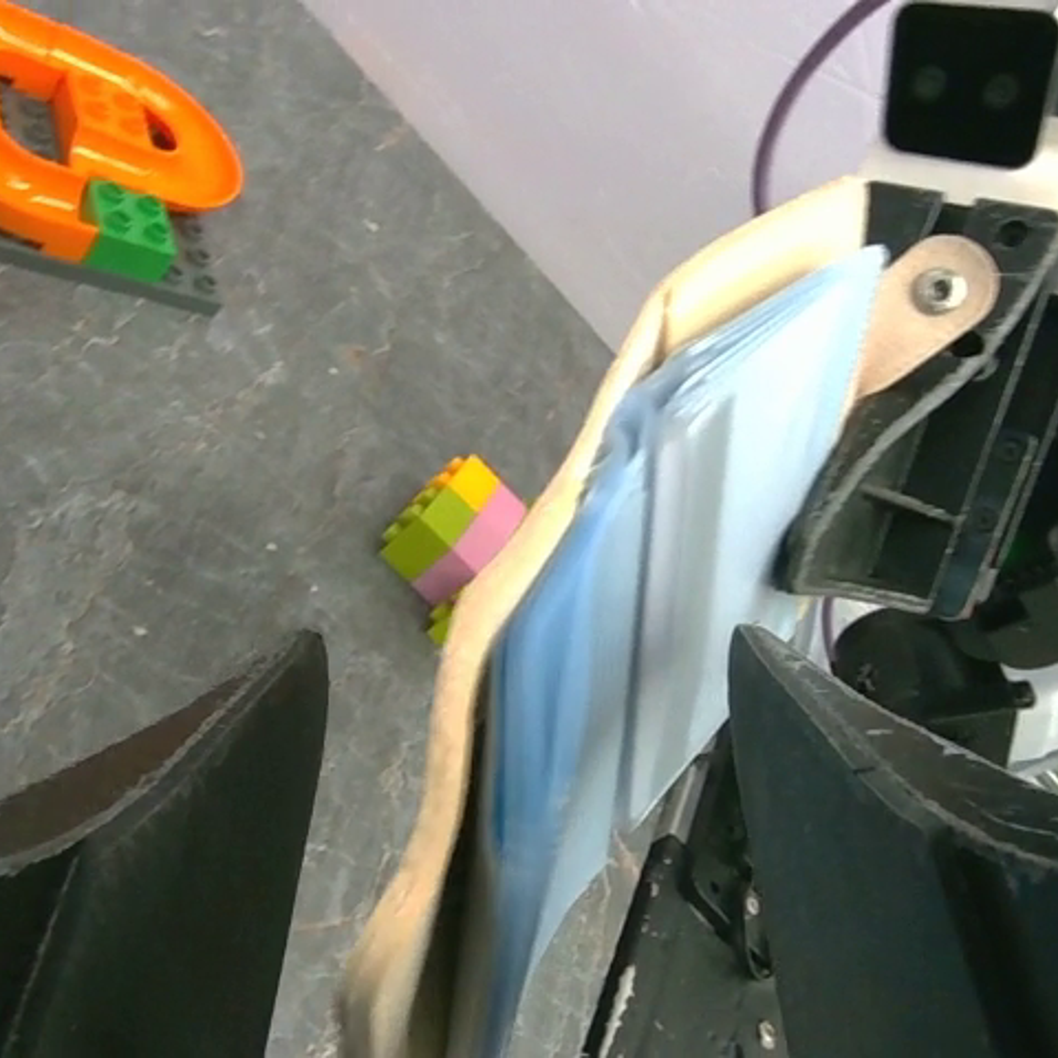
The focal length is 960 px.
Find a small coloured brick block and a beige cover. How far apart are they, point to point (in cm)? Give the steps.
Small coloured brick block: pixel (135, 247), depth ~ 38.1 cm
Beige cover: pixel (713, 274), depth ~ 14.0 cm
Difference across the image ~ 20.3 cm
Depth difference = 38.1 - 14.0 = 24.1 cm
Distance = sqrt(difference across the image**2 + depth difference**2) = sqrt(20.3**2 + 24.1**2) = 31.5 cm
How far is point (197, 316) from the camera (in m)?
0.425
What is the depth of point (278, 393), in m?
0.435
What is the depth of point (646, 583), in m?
0.134
